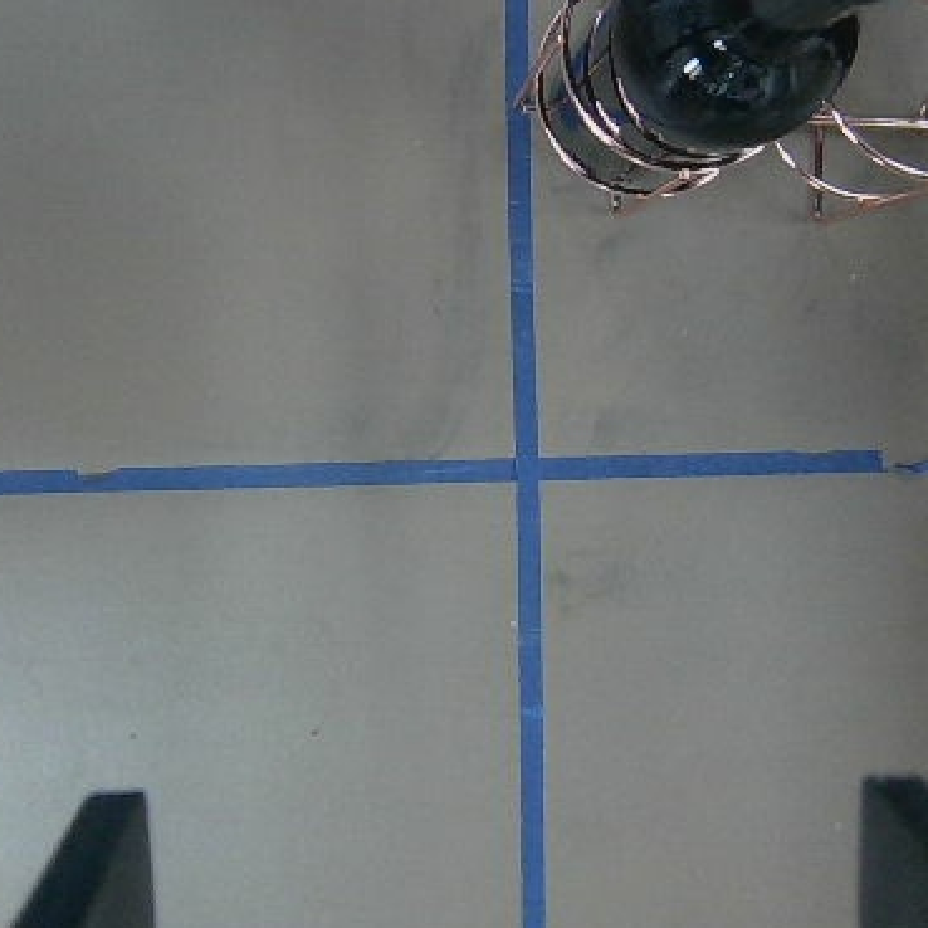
- What's the approach-axis offset to the bottle seen at x=720, y=41 from the fingertips?
- It's 16.9cm.
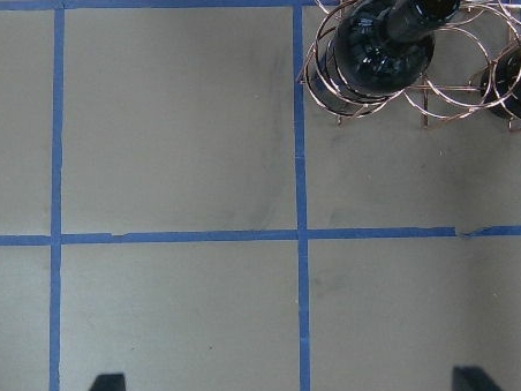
- What's the approach-axis offset to the bottle seen at x=377, y=54 from the fingertips?
- It's 21.6cm.
